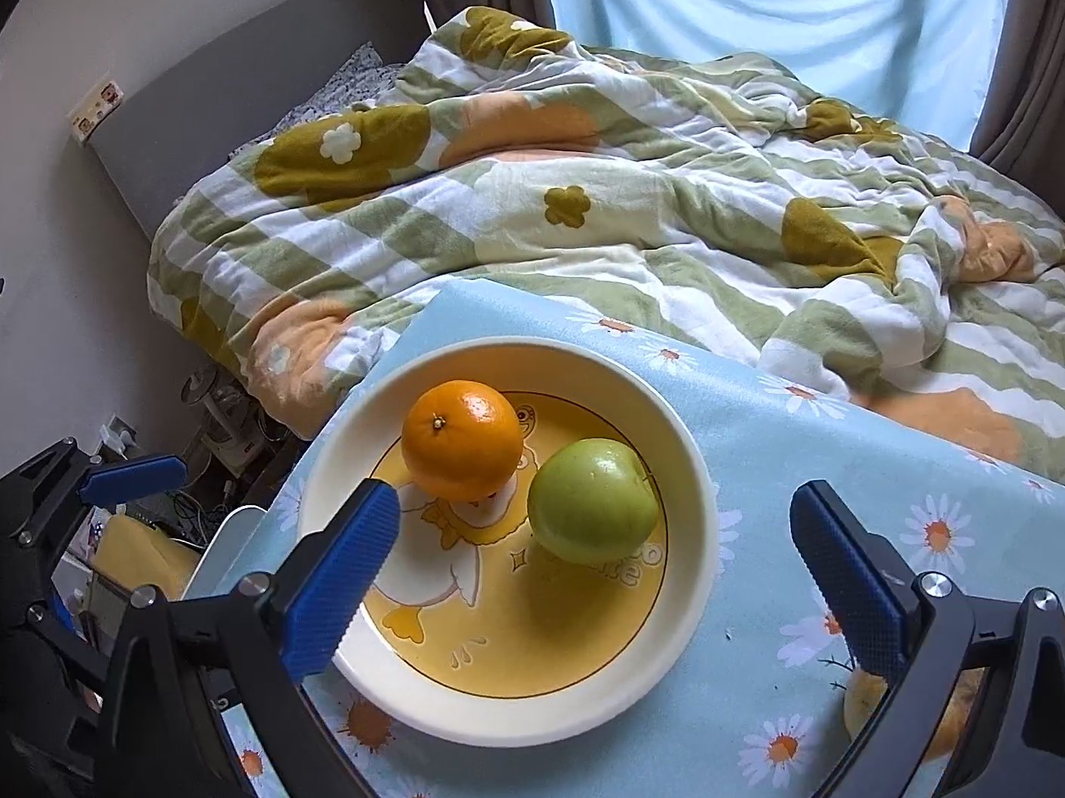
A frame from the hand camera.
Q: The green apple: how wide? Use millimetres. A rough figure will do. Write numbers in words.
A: fifty millimetres
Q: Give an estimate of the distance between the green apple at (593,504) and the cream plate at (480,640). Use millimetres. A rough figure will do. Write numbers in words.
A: ninety-one millimetres
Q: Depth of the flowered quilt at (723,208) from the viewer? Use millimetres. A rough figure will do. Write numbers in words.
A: five hundred ninety-two millimetres
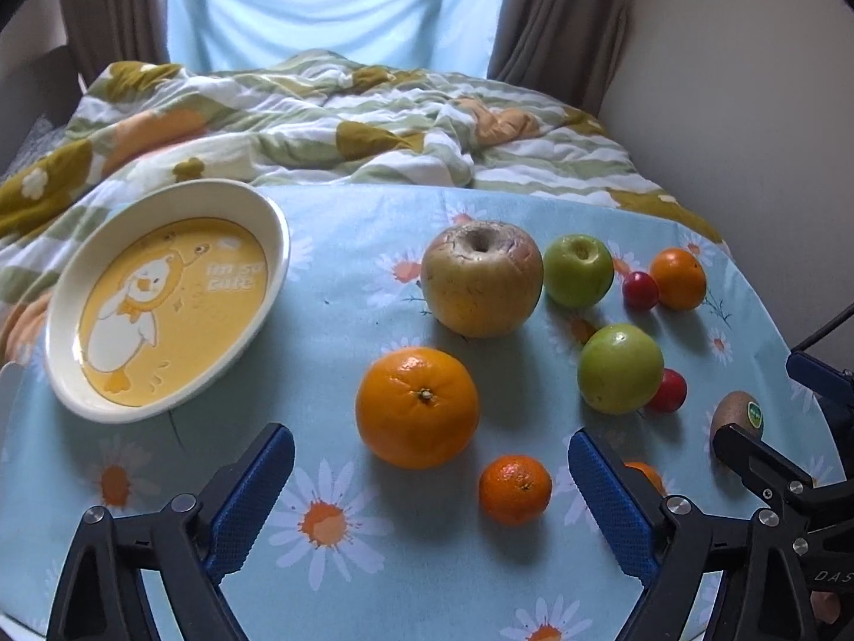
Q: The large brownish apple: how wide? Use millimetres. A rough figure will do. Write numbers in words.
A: sixty-seven millimetres
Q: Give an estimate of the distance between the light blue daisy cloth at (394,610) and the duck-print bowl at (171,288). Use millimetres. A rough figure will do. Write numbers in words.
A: two hundred forty-three millimetres
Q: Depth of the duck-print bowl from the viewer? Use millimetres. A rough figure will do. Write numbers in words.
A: two hundred seven millimetres
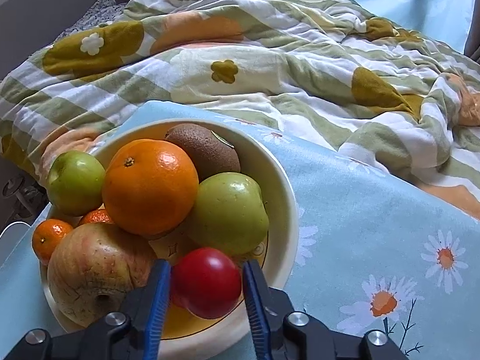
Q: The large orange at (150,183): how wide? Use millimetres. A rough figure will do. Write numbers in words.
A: fifty-two millimetres
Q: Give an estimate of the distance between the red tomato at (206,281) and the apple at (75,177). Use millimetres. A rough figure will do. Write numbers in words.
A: one hundred thirty-two millimetres
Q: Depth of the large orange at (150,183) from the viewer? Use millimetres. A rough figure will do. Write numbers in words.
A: one hundred thirty-five millimetres
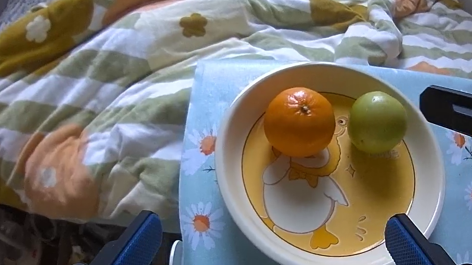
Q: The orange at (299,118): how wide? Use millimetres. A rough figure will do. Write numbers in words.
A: fifty-six millimetres
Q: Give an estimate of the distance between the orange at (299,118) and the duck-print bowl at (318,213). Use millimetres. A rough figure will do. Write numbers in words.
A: seventy-eight millimetres
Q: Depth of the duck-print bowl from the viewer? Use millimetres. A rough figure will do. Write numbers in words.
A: two hundred eight millimetres
